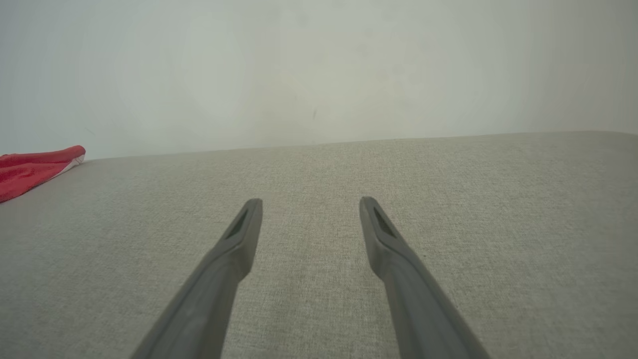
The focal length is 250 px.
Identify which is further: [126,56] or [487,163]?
[126,56]

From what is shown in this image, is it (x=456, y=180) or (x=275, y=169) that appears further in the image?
(x=275, y=169)

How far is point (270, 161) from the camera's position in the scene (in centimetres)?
30.8

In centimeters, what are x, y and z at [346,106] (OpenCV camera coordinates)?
(4.9, -17.4, 46.5)

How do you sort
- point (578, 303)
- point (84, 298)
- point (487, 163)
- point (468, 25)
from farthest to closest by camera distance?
point (468, 25) → point (487, 163) → point (84, 298) → point (578, 303)

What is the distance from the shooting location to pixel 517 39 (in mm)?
366

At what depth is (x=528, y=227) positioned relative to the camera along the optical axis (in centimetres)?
16.4

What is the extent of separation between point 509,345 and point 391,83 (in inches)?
16.65

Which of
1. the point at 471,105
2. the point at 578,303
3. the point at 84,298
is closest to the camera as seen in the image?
the point at 578,303

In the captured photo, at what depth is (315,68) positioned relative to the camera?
43.5 centimetres

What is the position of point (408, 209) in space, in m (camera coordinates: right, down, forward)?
(0.070, 0.009, 0.192)

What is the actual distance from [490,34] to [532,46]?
72mm

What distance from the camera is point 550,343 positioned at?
0.350ft

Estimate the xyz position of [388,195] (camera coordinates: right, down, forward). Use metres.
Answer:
(0.058, -0.002, 0.209)

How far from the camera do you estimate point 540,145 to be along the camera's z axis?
27.0 centimetres

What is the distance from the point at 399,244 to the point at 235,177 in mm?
230

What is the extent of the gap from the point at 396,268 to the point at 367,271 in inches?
3.05

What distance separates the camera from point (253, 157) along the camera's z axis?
1.079 feet

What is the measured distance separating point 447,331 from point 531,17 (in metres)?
0.514

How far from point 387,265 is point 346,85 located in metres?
0.430

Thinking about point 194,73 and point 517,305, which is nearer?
point 517,305

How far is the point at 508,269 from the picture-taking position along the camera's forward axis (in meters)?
0.140

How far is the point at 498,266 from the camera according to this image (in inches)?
5.58
